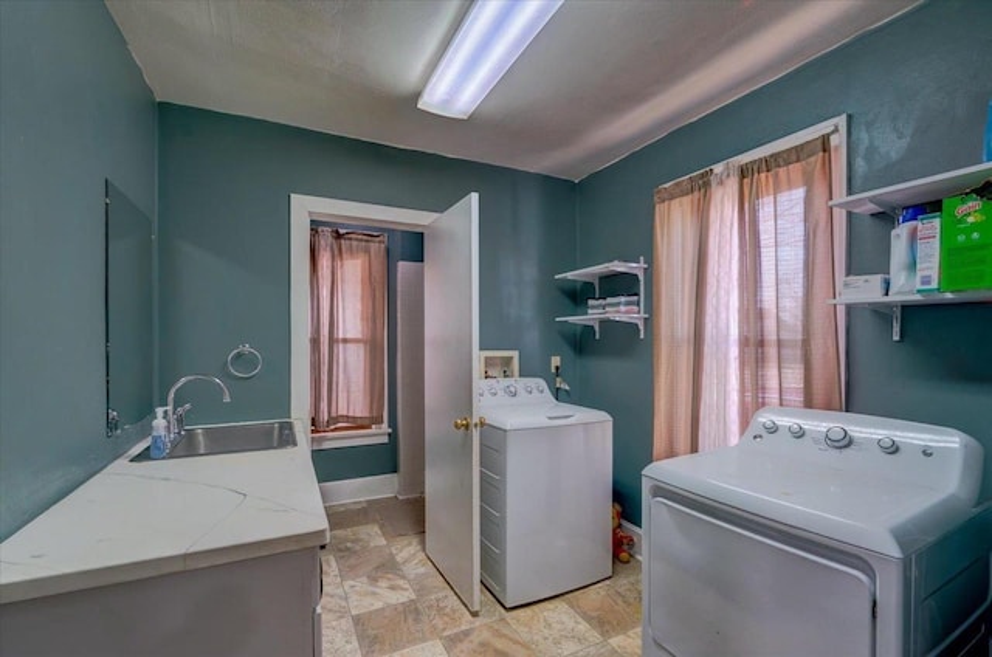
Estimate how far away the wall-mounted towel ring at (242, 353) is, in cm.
230.5
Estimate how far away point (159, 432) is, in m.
1.676
